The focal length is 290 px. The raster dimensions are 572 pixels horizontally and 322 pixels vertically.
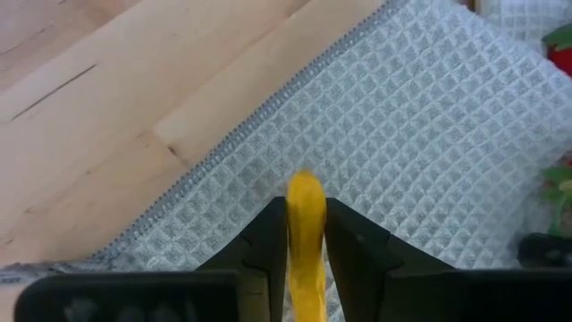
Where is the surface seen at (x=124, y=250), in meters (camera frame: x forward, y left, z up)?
(0.105, 0.058, -0.033)

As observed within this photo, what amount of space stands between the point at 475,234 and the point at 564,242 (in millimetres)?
31

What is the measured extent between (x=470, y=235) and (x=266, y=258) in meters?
0.108

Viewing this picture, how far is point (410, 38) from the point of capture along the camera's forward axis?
0.123m

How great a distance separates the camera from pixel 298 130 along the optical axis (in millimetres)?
123

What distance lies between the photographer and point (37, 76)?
112 millimetres

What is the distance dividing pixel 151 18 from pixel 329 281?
5.19 inches

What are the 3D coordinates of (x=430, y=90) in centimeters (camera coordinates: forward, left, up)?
(13.0, -6.6, 3.1)

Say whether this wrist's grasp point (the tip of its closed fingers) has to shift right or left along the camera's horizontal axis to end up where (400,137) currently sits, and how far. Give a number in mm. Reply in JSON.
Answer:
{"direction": "right", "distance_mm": 41}

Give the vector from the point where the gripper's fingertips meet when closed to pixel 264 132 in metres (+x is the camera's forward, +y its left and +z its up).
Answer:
(0.012, 0.018, 0.030)

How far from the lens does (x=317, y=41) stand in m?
0.135

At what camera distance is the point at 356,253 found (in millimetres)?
72

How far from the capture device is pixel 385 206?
0.406ft

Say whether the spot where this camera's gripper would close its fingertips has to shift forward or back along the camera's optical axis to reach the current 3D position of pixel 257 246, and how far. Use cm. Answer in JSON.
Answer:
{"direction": "back", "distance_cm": 4.0}

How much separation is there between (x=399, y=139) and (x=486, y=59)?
0.169ft

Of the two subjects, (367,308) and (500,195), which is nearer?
(367,308)

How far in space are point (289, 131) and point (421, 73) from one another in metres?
0.065

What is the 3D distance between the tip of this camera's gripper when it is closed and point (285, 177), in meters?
0.018

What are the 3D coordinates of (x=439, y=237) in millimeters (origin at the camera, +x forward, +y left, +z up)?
(125, -67, -33)

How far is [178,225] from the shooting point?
109mm

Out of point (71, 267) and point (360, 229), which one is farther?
point (71, 267)

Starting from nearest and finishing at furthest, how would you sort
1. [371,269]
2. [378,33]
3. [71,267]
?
1. [371,269]
2. [71,267]
3. [378,33]

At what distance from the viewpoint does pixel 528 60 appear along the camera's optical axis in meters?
0.128

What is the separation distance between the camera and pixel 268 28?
0.433 ft

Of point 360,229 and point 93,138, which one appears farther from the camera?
point 93,138

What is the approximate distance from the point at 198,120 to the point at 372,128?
0.243 ft

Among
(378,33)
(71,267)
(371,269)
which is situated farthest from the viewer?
(378,33)
